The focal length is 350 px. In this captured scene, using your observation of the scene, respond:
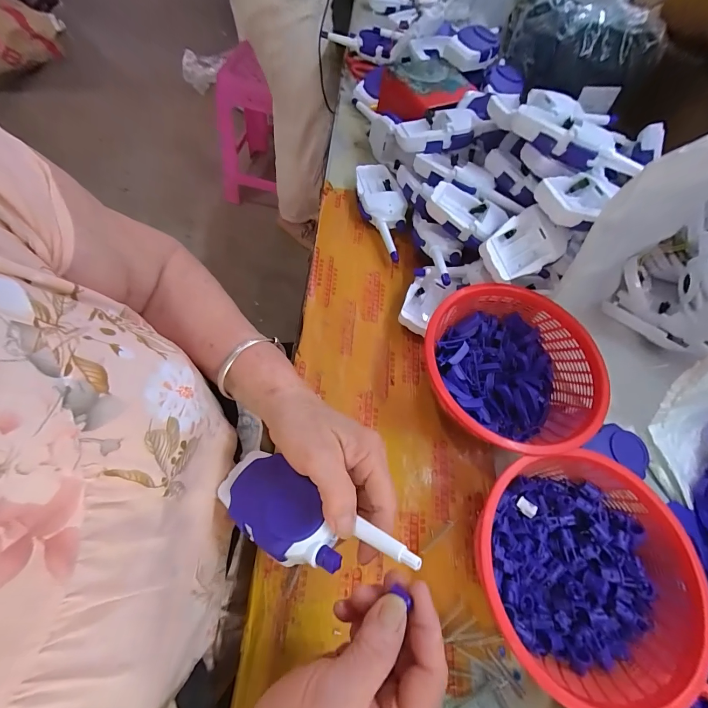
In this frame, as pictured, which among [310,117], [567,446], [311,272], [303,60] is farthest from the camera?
[310,117]

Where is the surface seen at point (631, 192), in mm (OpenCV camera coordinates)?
(248, -144, 311)

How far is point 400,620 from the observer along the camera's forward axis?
0.652 feet

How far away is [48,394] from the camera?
166 mm

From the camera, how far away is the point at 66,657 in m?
0.154

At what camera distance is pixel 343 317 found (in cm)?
43.1

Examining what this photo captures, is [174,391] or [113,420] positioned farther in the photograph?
[174,391]

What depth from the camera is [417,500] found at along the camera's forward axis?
13.92 inches

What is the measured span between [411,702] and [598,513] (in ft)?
0.815

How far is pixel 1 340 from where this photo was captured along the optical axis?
15.5 centimetres

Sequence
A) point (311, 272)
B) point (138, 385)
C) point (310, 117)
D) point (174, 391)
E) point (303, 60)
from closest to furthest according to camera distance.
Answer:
point (138, 385) → point (174, 391) → point (311, 272) → point (303, 60) → point (310, 117)

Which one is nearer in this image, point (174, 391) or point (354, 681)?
point (354, 681)

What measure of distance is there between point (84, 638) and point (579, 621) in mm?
353

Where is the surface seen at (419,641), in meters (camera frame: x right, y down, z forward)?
(0.037, 0.162, 0.196)

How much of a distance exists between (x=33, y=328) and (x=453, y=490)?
0.356 m

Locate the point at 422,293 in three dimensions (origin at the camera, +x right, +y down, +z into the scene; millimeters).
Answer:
(84, -75, 429)

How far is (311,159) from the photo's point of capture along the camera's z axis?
43.36 inches

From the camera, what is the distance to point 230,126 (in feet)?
4.087

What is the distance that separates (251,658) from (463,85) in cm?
75.8

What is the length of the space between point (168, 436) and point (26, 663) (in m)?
0.107

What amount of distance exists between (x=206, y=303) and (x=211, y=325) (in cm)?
2.5

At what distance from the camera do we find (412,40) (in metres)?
0.577

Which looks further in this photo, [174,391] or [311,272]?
[311,272]
